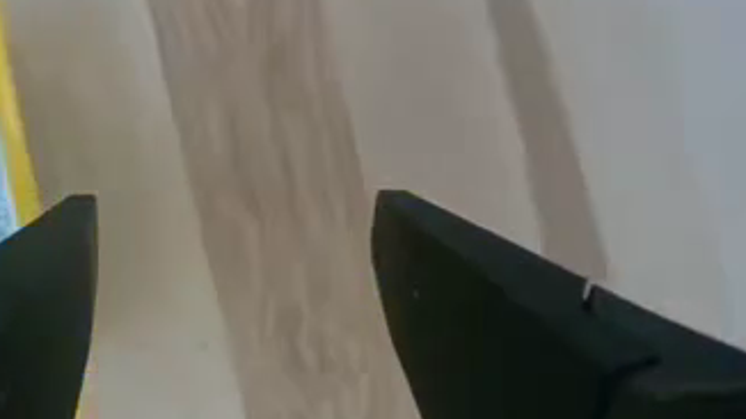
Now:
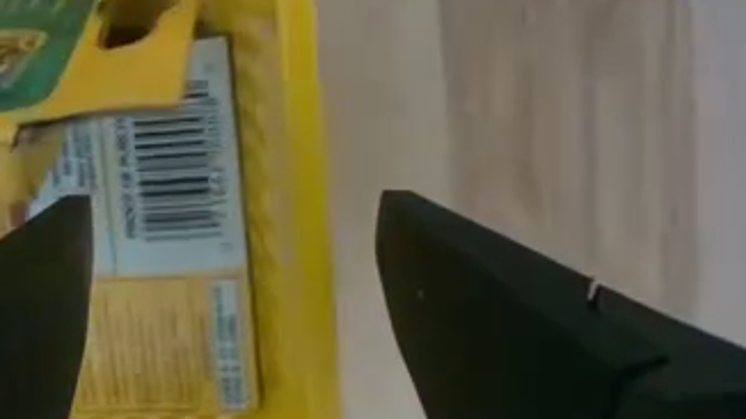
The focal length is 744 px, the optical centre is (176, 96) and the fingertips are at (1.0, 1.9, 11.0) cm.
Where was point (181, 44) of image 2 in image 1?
out of view
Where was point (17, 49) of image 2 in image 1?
out of view
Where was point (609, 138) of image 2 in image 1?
[297, 152]
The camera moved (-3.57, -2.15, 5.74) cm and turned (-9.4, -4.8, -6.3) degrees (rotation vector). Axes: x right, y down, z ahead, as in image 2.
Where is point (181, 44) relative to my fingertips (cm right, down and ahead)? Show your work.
Same point in image 1: out of view, so can't triangulate
Depth by eye ≈ 9.8 cm
Right of the camera = (x - centre x) × depth / focal length = (181 - 176) × 9.8 / 744 = 0.1 cm
Down from the camera = (y - centre y) × depth / focal length = (44 - 96) × 9.8 / 744 = -0.7 cm
Offset = (right, down, depth) - fingertips = (0.1, -0.7, 9.8) - (1.0, 1.9, 11.0) = (-0.9, -2.6, -1.2) cm
Would closing now pinch that exact spot? no
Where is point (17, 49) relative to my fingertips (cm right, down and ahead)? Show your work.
Same point in image 1: out of view, so can't triangulate
Depth by eye ≈ 10.4 cm
Right of the camera = (x - centre x) × depth / focal length = (17 - 176) × 10.4 / 744 = -2.2 cm
Down from the camera = (y - centre y) × depth / focal length = (49 - 96) × 10.4 / 744 = -0.7 cm
Offset = (right, down, depth) - fingertips = (-2.2, -0.7, 10.4) - (1.0, 1.9, 11.0) = (-3.2, -2.6, -0.6) cm
Would closing now pinch that exact spot? no
